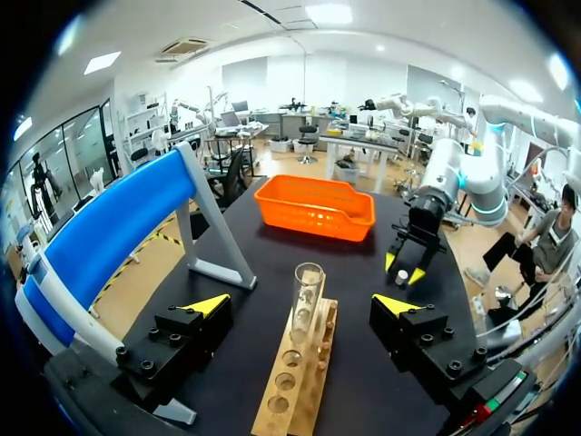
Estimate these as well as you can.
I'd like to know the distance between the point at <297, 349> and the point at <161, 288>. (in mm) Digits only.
332

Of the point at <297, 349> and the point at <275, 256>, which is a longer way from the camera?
point at <275, 256>

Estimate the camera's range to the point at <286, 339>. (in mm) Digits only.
201

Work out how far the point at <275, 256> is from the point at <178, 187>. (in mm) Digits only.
267

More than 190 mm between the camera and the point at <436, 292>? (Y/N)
Y

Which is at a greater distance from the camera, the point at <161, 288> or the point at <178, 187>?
point at <161, 288>

